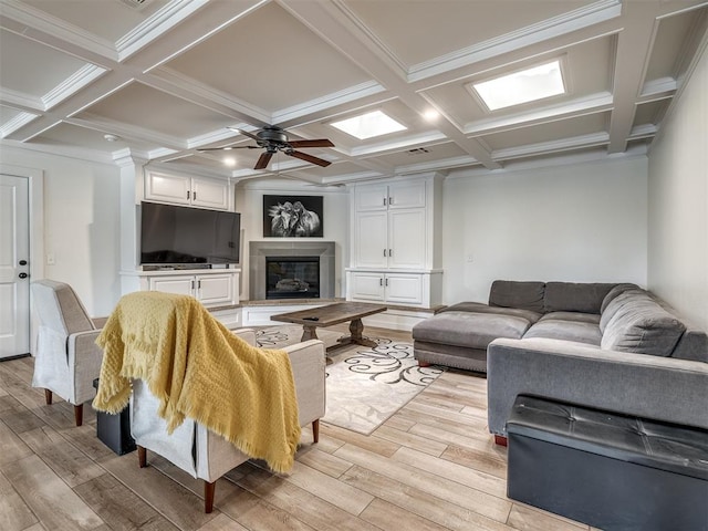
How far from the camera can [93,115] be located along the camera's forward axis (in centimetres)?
336

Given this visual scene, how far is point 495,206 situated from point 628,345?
3629 mm

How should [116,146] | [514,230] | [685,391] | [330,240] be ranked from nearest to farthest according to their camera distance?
[685,391] → [116,146] → [514,230] → [330,240]

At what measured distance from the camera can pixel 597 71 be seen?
8.41 feet

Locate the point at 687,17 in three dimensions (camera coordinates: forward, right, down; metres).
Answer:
(1.98, 1.84, -1.37)

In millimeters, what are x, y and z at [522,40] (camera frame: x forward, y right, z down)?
(2148, 1010, -1347)

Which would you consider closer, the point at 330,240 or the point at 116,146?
the point at 116,146

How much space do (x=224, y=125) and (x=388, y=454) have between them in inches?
130

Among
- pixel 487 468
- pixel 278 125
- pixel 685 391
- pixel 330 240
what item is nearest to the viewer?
pixel 685 391

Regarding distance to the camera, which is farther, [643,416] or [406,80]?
[406,80]

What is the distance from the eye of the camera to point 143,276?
4562 mm

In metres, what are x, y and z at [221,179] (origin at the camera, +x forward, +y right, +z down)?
(5.50, -2.03, -1.31)

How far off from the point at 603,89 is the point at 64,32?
372 centimetres

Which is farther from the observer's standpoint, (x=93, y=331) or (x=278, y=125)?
(x=278, y=125)

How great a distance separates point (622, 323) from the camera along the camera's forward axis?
85.5 inches

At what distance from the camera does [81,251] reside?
4406 millimetres

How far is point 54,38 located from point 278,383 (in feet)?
7.72

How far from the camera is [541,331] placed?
130 inches

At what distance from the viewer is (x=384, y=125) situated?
3846 mm

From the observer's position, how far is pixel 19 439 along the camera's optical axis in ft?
7.41

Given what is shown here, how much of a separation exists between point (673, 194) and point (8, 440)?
501 cm

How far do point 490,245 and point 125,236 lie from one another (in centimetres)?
502

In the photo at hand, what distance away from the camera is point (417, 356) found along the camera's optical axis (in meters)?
3.71
